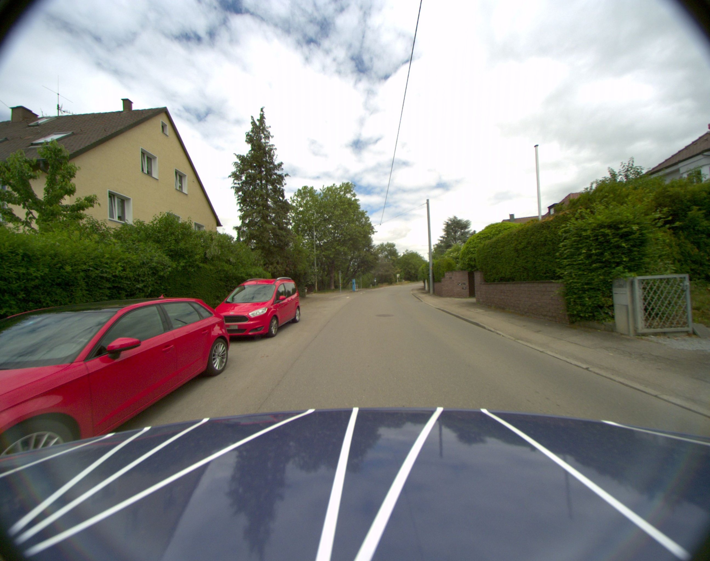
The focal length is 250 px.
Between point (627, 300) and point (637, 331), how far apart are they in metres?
0.67

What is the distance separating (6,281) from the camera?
161 inches

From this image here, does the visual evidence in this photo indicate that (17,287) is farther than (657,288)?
No

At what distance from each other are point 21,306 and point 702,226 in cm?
1509

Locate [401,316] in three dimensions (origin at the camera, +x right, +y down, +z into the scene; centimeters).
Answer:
(213, 158, 1179)

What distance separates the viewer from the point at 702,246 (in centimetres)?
644

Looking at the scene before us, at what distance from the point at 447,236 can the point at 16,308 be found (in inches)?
2290

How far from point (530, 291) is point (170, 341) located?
9918 millimetres

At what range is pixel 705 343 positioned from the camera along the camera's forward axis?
5108 mm

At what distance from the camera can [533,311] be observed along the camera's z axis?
8.29 metres

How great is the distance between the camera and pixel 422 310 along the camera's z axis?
46.8ft

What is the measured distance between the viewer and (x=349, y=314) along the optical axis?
1269cm

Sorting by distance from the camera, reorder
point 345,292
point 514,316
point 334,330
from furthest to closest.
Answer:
point 345,292, point 514,316, point 334,330

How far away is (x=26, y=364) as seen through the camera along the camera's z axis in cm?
296

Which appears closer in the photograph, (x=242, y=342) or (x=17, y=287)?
(x=17, y=287)

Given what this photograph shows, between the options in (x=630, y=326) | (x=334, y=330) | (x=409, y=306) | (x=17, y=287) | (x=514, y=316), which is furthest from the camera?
(x=409, y=306)

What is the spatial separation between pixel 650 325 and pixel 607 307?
0.95m

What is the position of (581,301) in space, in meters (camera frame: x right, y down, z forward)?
(5.68, 0.45, 6.27)

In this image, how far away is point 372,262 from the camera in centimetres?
4920

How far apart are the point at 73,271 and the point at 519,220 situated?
187 ft

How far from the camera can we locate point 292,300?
30.4ft

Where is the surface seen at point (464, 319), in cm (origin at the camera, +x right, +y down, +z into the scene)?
(443, 148, 1019)

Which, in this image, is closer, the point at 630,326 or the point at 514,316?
the point at 630,326
